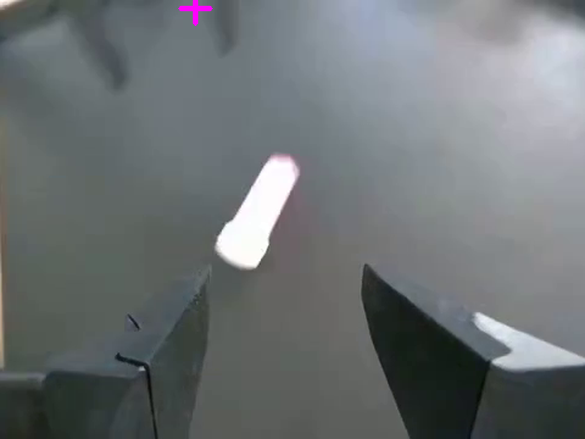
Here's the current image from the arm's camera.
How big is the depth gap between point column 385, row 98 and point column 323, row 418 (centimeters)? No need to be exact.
about 11 cm
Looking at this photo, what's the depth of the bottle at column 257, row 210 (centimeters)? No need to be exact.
about 23 cm
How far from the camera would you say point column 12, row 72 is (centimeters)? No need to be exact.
about 40 cm
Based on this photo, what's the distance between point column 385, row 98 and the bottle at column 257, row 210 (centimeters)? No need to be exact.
about 13 cm
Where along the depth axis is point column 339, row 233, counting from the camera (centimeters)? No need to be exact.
about 24 cm
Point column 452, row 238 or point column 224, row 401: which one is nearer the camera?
point column 224, row 401
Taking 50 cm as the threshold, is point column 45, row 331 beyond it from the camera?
no
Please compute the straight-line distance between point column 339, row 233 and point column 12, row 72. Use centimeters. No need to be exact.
about 40 cm
